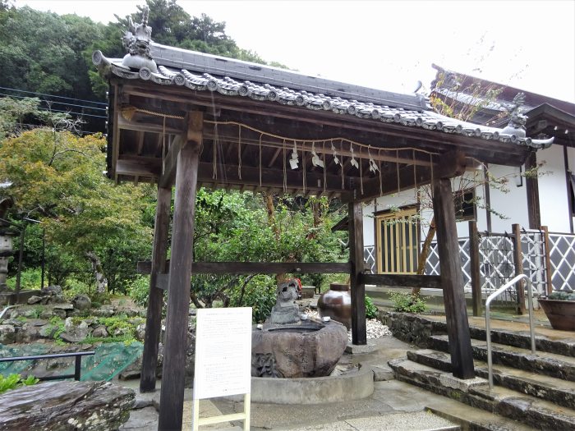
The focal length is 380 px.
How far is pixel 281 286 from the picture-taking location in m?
5.68

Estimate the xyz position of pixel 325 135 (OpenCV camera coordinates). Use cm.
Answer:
(45, -95, 449)

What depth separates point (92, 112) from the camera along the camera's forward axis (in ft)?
79.0

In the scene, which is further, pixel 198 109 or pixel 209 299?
pixel 209 299

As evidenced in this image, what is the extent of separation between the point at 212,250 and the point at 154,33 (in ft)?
66.5

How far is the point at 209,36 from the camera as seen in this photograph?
80.8ft

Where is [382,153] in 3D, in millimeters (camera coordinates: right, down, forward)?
(1280, -831, 5105)

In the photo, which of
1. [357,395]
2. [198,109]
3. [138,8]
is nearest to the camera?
[198,109]

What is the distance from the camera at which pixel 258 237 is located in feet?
27.7

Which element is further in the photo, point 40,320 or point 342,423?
point 40,320

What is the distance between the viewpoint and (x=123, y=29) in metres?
21.9

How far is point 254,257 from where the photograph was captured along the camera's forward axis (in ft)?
27.7

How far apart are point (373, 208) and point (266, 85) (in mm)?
10926

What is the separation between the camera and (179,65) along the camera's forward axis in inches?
184

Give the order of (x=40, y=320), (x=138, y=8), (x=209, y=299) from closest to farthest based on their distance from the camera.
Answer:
(x=209, y=299), (x=40, y=320), (x=138, y=8)

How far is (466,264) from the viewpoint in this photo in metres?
10.4

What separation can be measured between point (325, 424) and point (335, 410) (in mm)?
504

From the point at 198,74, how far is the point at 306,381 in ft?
13.1

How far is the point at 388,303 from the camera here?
36.5ft

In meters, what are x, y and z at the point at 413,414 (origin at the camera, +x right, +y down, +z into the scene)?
(1.41, 2.24, 4.24)

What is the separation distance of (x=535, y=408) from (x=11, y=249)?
13637 mm

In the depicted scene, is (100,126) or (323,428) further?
(100,126)

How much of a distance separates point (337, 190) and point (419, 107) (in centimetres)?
204
